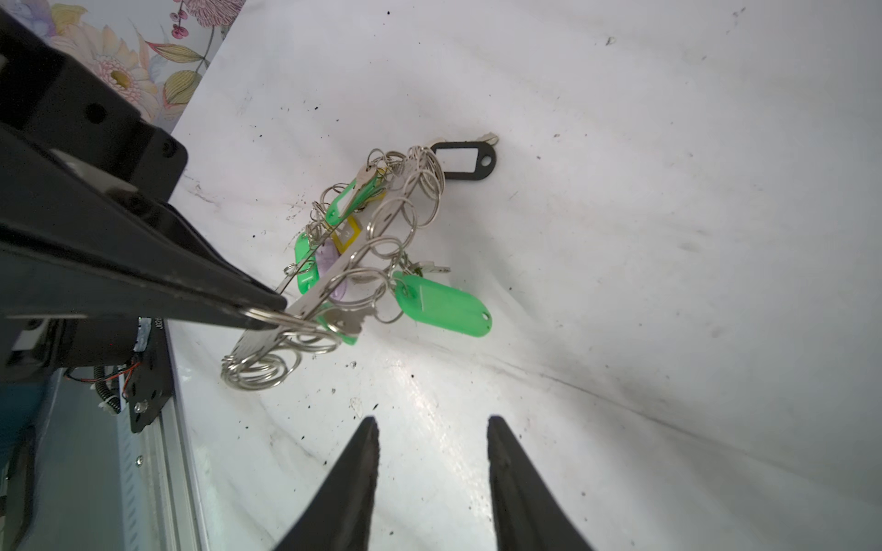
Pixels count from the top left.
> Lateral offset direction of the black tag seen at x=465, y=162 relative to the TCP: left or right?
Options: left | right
right
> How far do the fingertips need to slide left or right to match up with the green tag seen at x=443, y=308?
0.8 centimetres to the right
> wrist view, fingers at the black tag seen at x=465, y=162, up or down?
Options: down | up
up
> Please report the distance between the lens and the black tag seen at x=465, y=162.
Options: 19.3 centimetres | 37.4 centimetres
19.3 centimetres
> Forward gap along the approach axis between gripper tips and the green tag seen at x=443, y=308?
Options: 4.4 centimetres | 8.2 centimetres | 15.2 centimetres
4.4 centimetres
